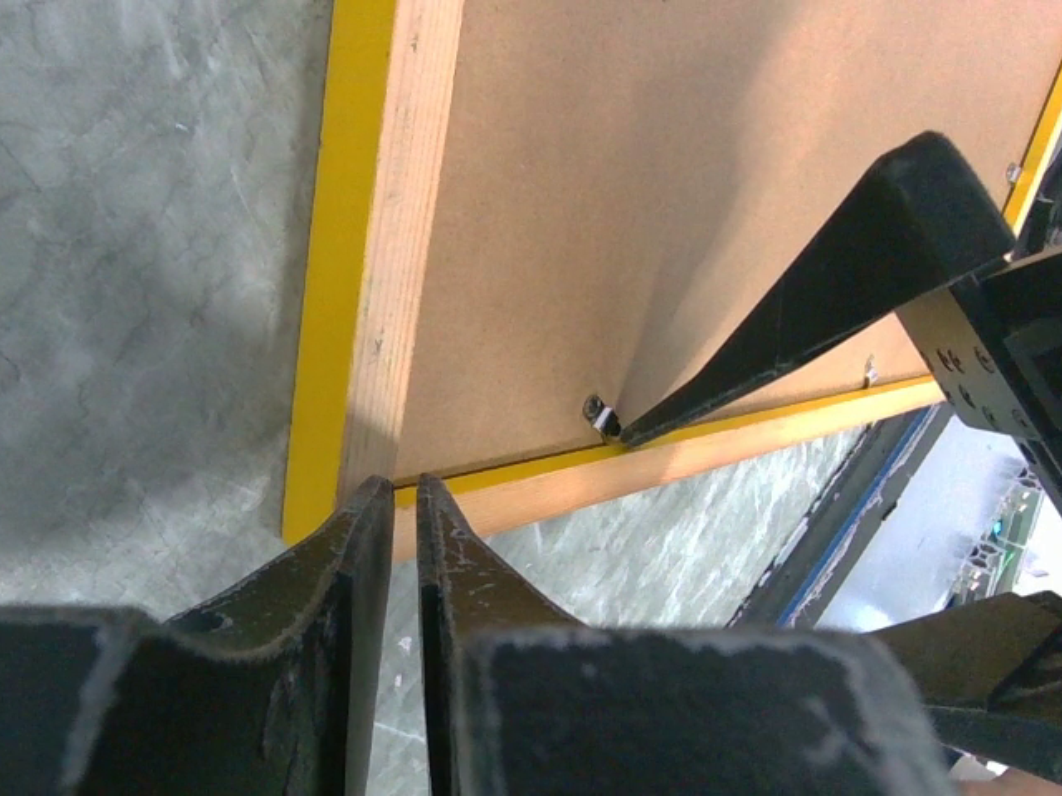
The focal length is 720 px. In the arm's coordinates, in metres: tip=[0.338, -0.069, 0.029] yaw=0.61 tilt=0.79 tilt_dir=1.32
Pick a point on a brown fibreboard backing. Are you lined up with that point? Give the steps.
Brown fibreboard backing: at (671, 125)
Where the gripper would land if lowered straight down: (339, 444)
Gap right in the image ≈ 0.099 m
Gap up in the image ≈ 0.069 m
Image right, in the arm's axes = (cos(yaw), sin(yaw)) = (cos(0.61), sin(0.61)) = (0.820, 0.573)
Image up, in the arm's axes = (-sin(yaw), cos(yaw)) = (-0.573, 0.820)
Move = gap right · image right + gap up · image up = 0.099 · (0.820, 0.573) + 0.069 · (-0.573, 0.820) = (0.042, 0.113) m
Goal = tip + move = (0.338, -0.069) + (0.042, 0.113) = (0.380, 0.044) m
Length of the move = √(0.042² + 0.113²) = 0.121 m
Lined up (within 0.02 m)? 0.121 ≥ 0.02, so no
